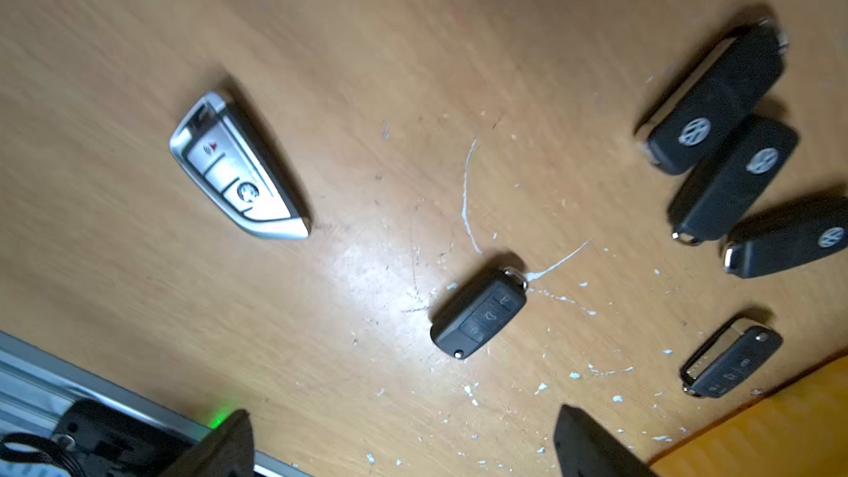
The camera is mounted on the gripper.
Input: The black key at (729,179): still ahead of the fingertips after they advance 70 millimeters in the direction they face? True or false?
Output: true
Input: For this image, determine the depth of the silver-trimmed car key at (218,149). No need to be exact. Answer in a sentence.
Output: The range from the camera to the silver-trimmed car key at (218,149) is 157 millimeters.
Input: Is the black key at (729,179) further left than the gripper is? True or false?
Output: false
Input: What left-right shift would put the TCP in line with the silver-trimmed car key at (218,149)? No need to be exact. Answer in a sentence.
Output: Seen from the wrist camera, the silver-trimmed car key at (218,149) is offset from the fingertips by 89 millimeters to the left.
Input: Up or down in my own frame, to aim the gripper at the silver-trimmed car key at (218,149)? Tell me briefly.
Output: It's up in the gripper's frame.
